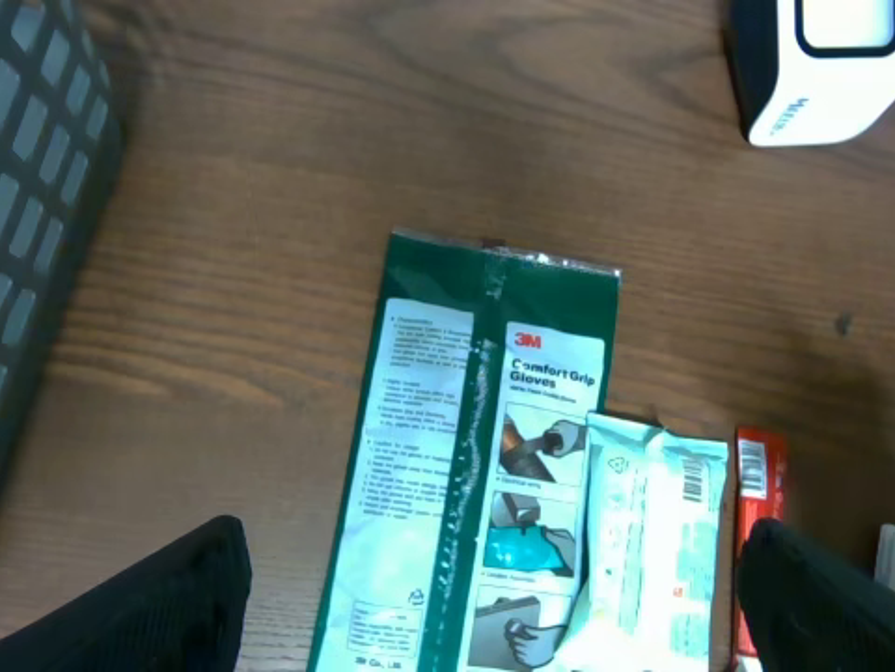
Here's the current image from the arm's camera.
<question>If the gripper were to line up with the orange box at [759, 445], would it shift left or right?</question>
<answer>right</answer>
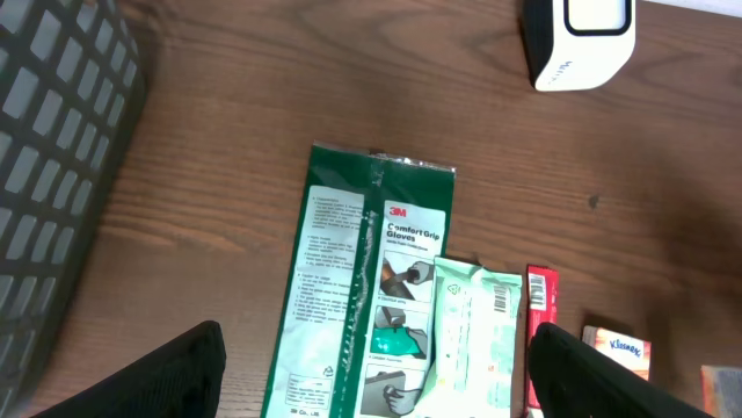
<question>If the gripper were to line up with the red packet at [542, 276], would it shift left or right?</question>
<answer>right</answer>
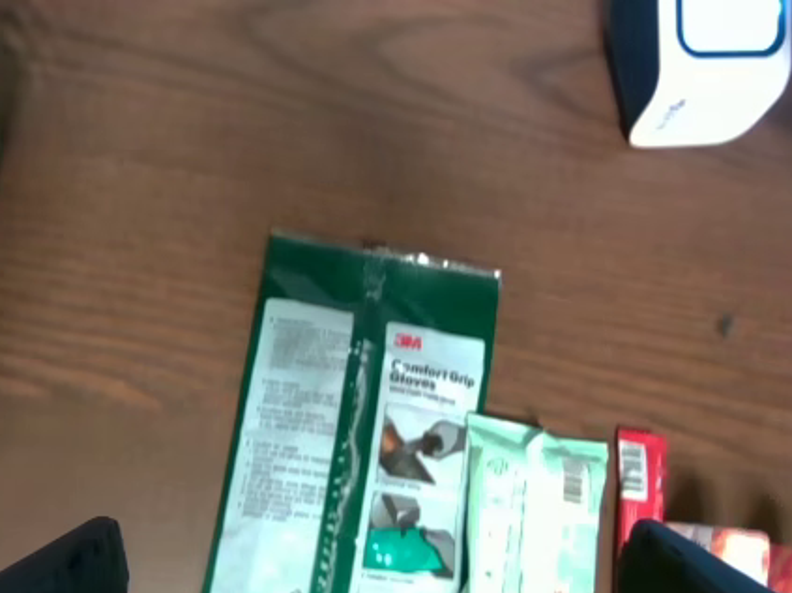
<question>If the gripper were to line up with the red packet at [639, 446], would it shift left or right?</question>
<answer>right</answer>
